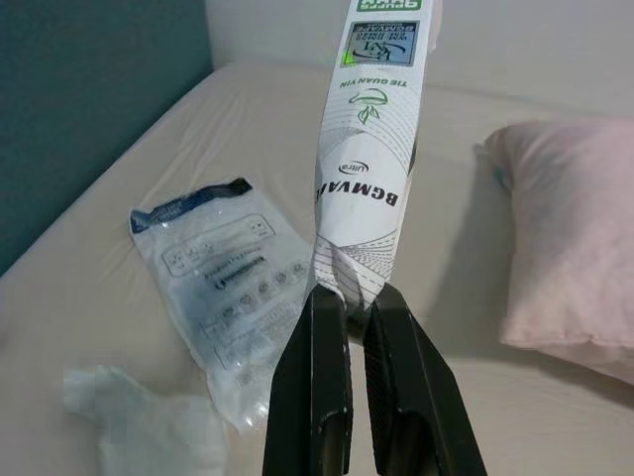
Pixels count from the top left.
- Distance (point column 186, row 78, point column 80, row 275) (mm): 479
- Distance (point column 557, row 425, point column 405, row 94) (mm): 370
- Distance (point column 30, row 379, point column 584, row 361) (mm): 508
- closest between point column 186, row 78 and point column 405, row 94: point column 405, row 94
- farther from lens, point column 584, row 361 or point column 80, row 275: point column 80, row 275
